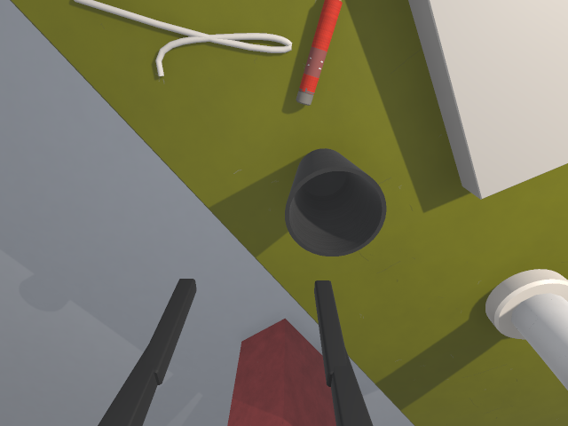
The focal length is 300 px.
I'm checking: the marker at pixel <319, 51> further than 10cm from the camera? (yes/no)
yes
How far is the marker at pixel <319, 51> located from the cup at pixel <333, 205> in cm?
about 12.5cm
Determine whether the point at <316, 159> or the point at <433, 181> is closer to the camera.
the point at <316, 159>
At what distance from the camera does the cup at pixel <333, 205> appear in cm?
about 26.9cm
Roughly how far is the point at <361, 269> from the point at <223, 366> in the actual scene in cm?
about 145.8cm
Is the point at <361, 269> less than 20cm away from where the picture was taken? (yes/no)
no
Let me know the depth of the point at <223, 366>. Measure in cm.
about 152.8cm
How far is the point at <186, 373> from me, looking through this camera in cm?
about 155.8cm
